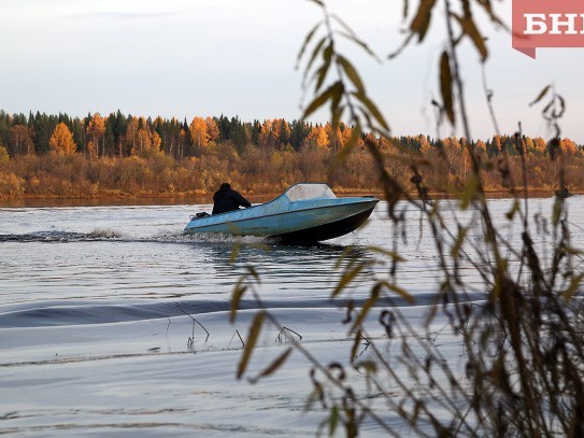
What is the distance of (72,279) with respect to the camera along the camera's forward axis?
17.6m

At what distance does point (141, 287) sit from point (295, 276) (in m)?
3.09

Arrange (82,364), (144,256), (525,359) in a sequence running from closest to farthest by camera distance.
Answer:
1. (525,359)
2. (82,364)
3. (144,256)

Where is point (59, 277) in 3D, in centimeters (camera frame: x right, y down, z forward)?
(-409, 102, 1815)

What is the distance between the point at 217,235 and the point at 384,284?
2547cm

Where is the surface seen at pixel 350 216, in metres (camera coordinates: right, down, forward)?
(1.45, -0.05, 25.72)

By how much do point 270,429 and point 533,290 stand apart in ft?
9.53

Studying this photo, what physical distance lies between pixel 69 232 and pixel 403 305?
2246 centimetres

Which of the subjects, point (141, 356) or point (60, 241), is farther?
point (60, 241)

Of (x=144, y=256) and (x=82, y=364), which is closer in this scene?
(x=82, y=364)

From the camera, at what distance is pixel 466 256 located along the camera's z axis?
9.28ft

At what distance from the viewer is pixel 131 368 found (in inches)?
304

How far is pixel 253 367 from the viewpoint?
762cm

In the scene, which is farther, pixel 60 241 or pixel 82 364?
pixel 60 241

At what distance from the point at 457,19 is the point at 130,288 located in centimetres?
1364

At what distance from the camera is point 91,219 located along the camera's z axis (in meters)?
44.6

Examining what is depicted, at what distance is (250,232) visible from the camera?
2620 centimetres

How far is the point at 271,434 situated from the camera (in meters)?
5.52

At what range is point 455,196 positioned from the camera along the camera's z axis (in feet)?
9.52

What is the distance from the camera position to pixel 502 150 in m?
3.09

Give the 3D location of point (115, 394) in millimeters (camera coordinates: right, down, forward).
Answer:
(-1147, 1140, 6703)

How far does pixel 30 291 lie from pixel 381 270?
22.2 feet

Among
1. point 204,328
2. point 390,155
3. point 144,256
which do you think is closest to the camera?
point 390,155
